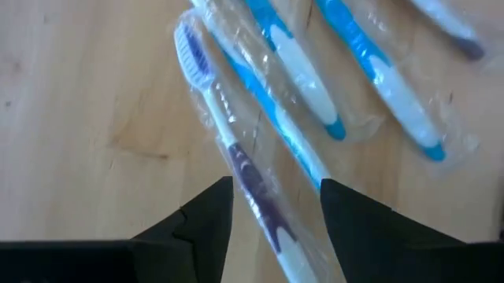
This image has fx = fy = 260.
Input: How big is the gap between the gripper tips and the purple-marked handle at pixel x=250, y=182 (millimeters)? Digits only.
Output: 24
